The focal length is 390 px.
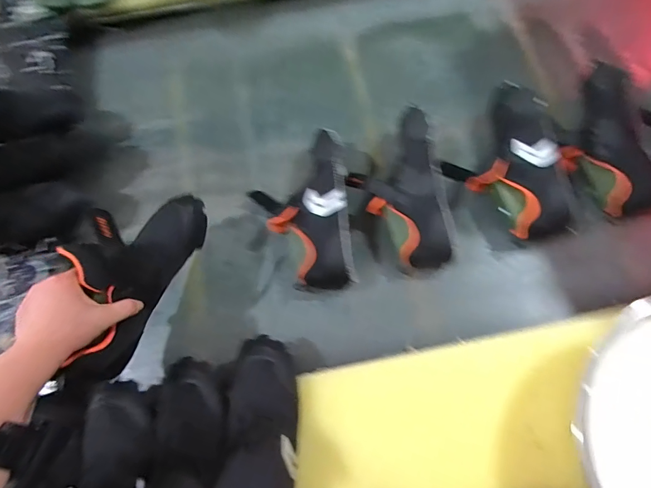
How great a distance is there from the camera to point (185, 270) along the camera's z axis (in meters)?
0.659

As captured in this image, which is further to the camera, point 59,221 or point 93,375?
point 59,221

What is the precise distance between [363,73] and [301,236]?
1.226 ft

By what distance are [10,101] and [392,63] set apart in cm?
65.6

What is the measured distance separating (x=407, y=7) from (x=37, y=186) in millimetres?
782

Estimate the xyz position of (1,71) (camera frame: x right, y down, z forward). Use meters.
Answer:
(-0.592, -0.315, 0.716)

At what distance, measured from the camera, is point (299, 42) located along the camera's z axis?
2.667ft

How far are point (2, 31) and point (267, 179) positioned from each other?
0.550 metres

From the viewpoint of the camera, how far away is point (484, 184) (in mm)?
660

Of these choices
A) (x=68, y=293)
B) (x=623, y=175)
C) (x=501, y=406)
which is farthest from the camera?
(x=623, y=175)

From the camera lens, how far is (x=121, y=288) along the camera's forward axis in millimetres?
478

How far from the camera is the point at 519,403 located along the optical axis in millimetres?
549

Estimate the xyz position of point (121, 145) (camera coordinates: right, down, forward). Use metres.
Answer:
(-0.365, -0.176, 0.700)

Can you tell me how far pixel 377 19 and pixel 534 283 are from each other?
60.8 cm

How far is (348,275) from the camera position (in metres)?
0.595

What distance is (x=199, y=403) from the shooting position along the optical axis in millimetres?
521

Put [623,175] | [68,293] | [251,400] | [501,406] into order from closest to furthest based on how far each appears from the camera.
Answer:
[68,293]
[251,400]
[501,406]
[623,175]

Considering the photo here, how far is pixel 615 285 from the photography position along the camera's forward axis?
2.128 ft

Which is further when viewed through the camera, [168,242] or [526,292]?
[526,292]

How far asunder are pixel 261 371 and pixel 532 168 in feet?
1.673

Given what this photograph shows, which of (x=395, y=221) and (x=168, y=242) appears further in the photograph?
(x=395, y=221)

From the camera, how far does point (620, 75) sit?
0.650 m

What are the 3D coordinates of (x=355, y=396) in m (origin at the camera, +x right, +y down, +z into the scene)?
(0.043, 0.214, 0.552)
